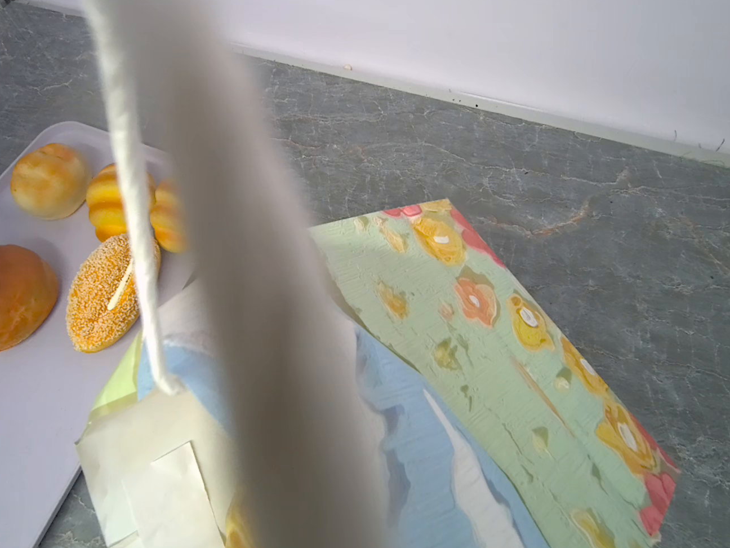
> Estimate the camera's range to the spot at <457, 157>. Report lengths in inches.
17.9 in
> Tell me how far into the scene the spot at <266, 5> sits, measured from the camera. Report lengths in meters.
0.482 m
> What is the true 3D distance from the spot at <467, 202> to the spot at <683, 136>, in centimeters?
29.0 cm
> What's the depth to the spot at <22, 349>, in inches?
12.8 in
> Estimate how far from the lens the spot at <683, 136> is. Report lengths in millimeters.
499 mm
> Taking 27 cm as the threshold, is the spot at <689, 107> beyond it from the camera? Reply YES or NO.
YES
